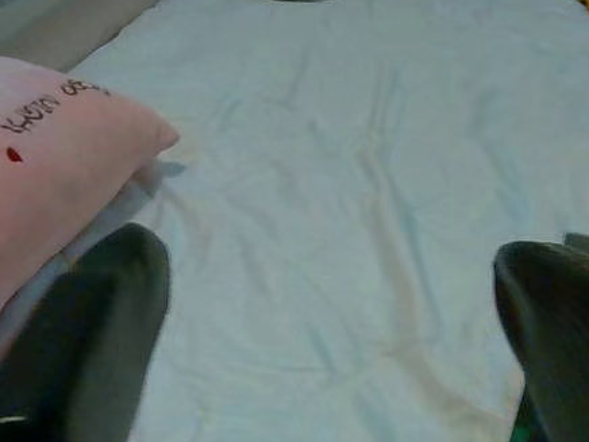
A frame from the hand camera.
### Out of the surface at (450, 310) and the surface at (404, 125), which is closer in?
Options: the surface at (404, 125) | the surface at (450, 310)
the surface at (450, 310)

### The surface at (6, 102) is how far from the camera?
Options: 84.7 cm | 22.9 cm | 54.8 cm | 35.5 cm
35.5 cm

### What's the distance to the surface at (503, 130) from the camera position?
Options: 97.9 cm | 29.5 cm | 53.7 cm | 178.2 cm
53.7 cm

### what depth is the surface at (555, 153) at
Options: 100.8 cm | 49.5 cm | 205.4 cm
49.5 cm

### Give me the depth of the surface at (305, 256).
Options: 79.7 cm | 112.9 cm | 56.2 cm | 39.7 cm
39.7 cm

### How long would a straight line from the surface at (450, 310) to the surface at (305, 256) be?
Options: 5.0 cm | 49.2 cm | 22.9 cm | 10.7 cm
10.7 cm

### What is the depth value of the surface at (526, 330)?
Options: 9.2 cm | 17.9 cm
9.2 cm

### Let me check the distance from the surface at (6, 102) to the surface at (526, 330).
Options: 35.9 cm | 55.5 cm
35.9 cm

